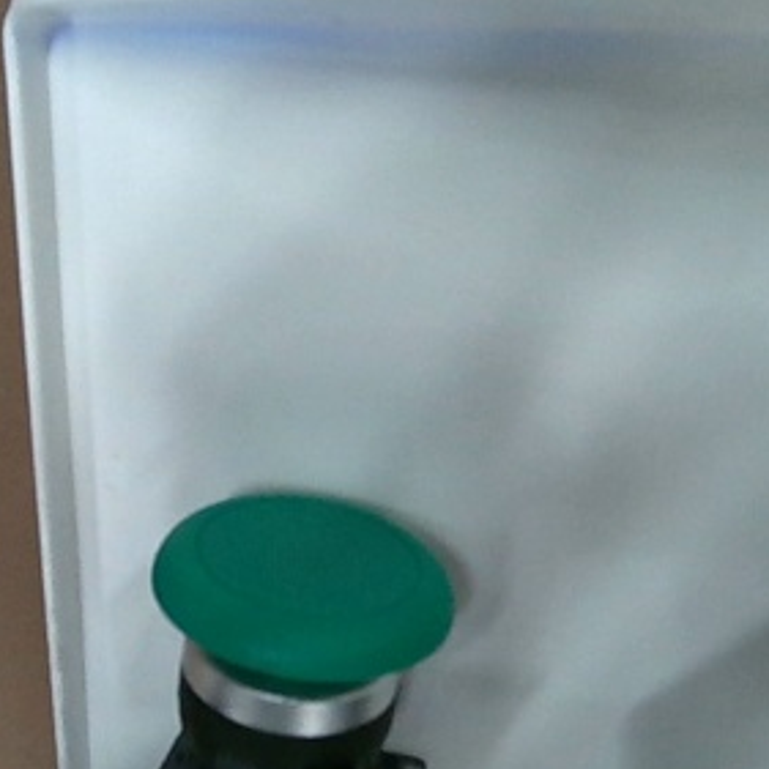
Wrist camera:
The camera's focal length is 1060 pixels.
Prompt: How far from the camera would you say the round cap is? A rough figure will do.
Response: It's about 193 mm away.

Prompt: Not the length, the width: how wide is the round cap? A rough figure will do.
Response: Somewhere near 54 mm.

